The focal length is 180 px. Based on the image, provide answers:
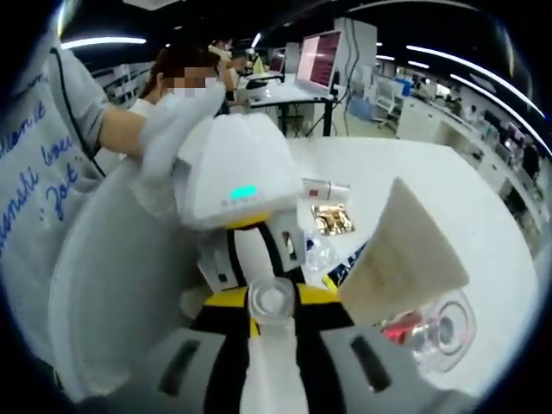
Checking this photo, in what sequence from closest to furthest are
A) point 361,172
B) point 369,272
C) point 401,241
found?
point 401,241, point 369,272, point 361,172

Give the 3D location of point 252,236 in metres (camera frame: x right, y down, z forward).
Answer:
(-0.035, 0.048, 0.282)

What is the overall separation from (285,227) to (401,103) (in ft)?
11.125

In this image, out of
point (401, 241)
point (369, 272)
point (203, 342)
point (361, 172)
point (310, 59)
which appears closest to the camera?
point (203, 342)

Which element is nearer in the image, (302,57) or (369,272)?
(369,272)

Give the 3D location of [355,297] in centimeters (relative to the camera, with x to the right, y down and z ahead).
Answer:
(5.6, 6.2, 10.4)

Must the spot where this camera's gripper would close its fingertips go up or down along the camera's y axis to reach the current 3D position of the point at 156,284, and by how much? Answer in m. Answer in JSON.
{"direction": "down", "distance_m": 0.059}

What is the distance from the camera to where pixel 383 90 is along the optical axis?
2.321 m

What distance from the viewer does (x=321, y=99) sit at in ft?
1.569

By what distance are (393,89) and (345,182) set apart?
3227 millimetres

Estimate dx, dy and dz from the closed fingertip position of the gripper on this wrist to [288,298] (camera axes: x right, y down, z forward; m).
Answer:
(-0.002, 0.003, -0.024)

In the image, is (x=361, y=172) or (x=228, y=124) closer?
(x=228, y=124)

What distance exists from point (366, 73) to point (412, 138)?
170.1 centimetres

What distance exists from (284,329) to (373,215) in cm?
24.7

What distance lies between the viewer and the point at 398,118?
240.0 cm

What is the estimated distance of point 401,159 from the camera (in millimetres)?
458

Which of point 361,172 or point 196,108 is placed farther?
point 361,172

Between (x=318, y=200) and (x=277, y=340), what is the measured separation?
0.249 m

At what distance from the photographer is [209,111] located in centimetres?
7.0

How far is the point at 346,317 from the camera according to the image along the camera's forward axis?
6.5cm

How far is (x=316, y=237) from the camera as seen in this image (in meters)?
0.275

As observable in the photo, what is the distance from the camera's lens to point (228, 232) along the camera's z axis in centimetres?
13.7

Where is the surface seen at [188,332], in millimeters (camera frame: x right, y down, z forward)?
(-33, 49, 52)

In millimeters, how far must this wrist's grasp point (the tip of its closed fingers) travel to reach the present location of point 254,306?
38

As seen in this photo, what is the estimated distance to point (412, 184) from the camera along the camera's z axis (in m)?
0.367

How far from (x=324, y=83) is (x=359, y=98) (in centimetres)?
315.4

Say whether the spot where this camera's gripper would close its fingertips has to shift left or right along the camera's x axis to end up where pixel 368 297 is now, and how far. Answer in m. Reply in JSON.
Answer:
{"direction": "right", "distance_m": 0.047}
